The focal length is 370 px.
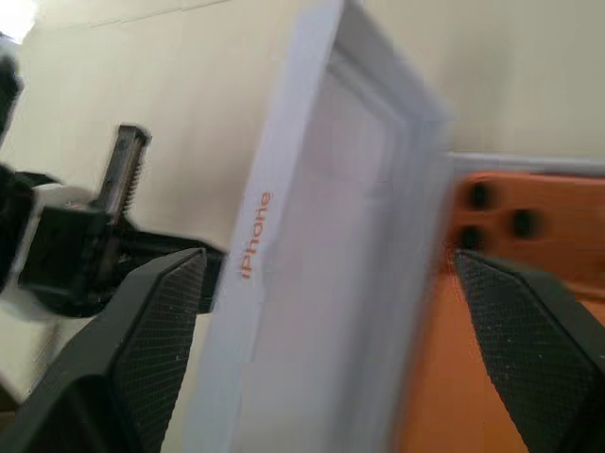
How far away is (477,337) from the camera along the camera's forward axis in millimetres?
91

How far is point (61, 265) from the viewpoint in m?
0.14

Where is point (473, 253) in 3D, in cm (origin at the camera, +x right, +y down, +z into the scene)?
(4.5, 0.7, 9.5)

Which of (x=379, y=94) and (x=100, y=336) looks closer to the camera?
(x=100, y=336)

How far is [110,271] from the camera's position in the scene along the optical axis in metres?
0.15

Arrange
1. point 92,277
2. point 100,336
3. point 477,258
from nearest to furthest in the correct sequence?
point 100,336
point 477,258
point 92,277

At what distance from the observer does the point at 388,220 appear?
0.608ft

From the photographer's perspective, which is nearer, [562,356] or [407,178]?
[562,356]

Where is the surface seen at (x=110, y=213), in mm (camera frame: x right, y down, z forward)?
(-78, -5, 154)

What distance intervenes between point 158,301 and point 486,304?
7.2 centimetres

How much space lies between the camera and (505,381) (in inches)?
3.10

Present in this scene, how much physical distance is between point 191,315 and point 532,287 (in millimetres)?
75

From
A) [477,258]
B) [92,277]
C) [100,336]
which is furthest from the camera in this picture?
[92,277]

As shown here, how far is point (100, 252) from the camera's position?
14.7cm

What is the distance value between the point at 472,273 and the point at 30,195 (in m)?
0.18

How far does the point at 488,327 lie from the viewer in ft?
0.28

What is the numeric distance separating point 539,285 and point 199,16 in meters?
0.39

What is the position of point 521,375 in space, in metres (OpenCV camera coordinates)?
(0.045, 0.030, 0.074)

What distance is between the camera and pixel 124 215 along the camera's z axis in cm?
16.2

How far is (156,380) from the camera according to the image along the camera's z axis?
0.07 m
